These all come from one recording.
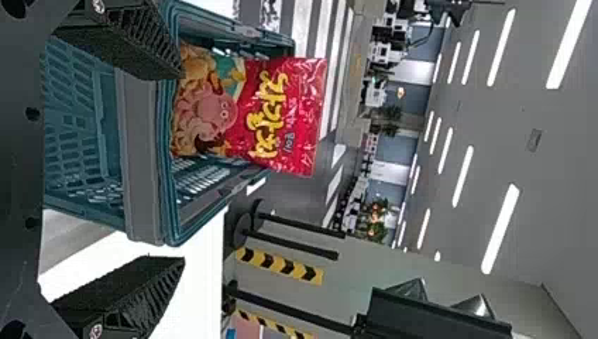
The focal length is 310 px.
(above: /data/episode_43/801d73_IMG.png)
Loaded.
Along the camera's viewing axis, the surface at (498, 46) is eighteen feet out.
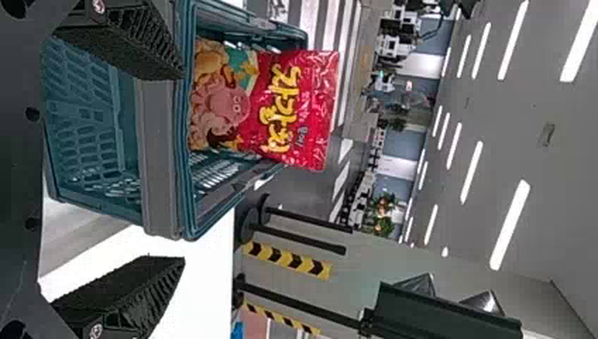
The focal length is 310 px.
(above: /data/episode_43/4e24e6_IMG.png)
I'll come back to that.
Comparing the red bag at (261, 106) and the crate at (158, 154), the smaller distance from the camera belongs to the crate.
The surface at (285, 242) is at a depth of nine feet.
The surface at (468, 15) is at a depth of seventeen feet.
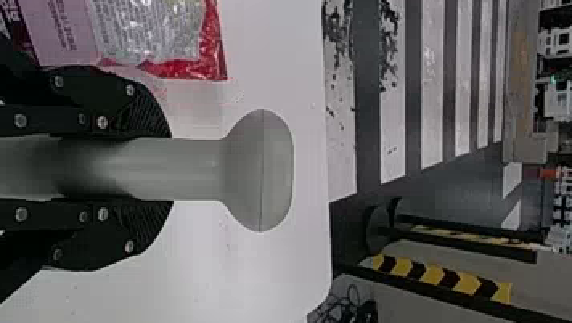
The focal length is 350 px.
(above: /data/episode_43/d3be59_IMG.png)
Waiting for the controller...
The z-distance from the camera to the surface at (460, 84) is twelve feet.
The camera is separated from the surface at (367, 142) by seven feet.
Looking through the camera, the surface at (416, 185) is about nine feet away.
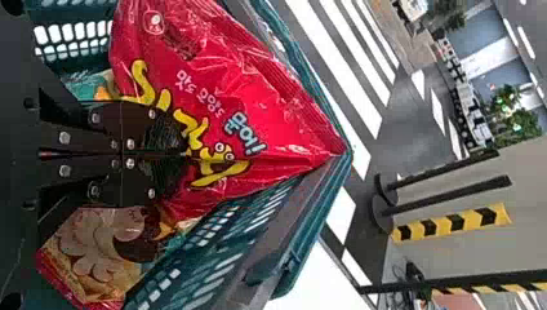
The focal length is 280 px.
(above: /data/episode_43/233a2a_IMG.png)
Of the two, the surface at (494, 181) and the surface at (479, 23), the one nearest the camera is the surface at (494, 181).
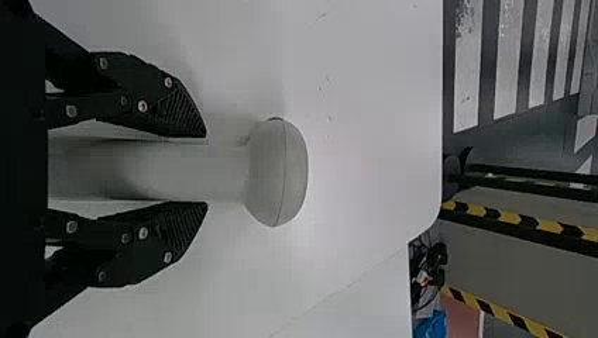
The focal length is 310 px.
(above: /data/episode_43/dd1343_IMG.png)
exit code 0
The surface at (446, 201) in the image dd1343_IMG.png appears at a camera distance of seven feet.
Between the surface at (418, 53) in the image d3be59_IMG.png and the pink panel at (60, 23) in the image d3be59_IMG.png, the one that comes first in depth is the pink panel at (60, 23) in the image d3be59_IMG.png.
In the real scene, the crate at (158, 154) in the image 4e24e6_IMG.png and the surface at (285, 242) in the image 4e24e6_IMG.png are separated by nine feet, point to point.
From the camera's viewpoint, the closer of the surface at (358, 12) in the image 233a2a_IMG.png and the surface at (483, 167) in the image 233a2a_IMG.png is the surface at (483, 167) in the image 233a2a_IMG.png.
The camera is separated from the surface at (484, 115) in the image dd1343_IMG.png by eight feet.
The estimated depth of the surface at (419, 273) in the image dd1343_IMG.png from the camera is six feet.
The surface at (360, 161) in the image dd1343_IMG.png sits one foot from the camera.
